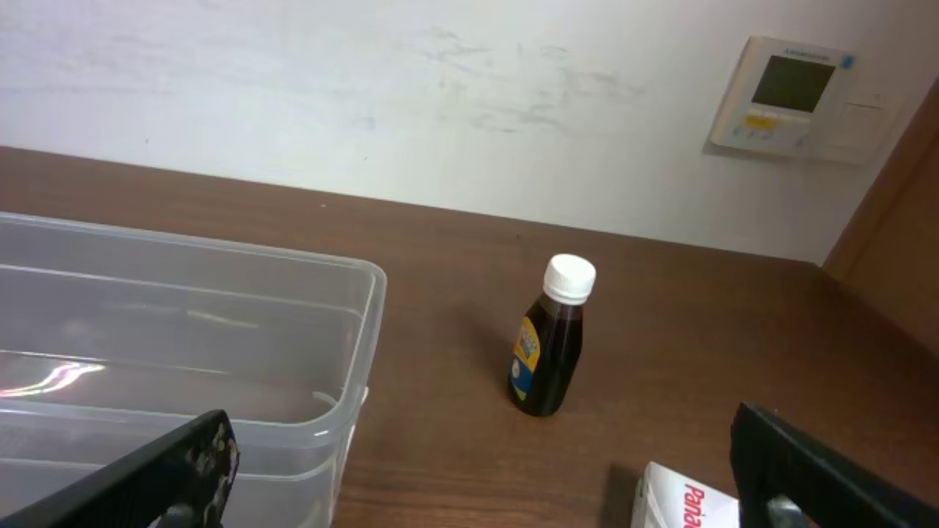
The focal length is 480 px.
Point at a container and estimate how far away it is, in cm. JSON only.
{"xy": [165, 327], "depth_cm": 29.6}
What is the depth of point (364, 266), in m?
0.275
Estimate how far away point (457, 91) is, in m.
0.570
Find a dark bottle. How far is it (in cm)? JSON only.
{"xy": [549, 339], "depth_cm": 30.8}
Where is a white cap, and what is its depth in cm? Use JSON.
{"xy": [572, 272], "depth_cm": 29.4}
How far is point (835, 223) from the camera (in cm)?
68.2
